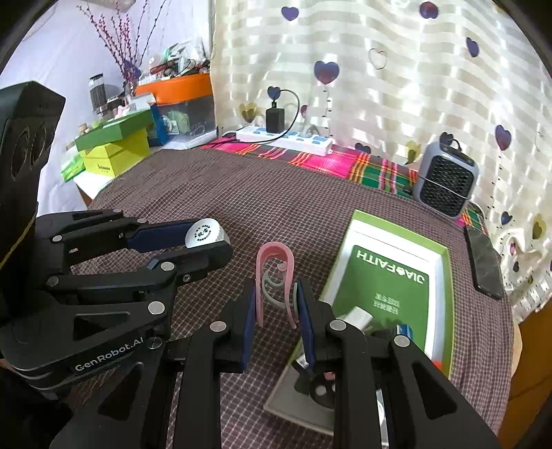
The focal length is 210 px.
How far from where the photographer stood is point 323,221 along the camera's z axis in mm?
299

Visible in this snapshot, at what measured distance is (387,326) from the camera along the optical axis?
0.180m

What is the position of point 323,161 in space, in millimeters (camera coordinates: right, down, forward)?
(110, -159, 452)

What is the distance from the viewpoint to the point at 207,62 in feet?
1.532

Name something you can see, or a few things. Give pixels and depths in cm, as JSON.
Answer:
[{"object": "shiny flat tray", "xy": [297, 404], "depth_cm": 13.1}, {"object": "white cap", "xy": [205, 233], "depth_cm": 12.6}, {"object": "pink U-shaped clip", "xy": [275, 276], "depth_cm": 11.6}, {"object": "green box", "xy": [447, 294], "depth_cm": 17.5}]

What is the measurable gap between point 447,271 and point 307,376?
20.3cm

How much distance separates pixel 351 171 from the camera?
42.0 centimetres

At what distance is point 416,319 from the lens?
182 millimetres

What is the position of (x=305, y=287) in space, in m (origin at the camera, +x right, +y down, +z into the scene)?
(0.015, 0.028, 0.103)

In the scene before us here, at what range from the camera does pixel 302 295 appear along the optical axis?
99mm

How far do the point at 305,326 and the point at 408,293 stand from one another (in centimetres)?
19.4

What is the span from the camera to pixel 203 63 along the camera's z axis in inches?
18.28

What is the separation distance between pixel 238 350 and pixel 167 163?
501 millimetres

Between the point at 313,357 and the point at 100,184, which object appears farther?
the point at 100,184

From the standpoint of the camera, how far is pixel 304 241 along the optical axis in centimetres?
27.0

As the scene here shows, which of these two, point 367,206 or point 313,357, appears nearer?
point 313,357

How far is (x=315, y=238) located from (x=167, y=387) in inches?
9.64

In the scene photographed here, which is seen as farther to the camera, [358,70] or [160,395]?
[358,70]
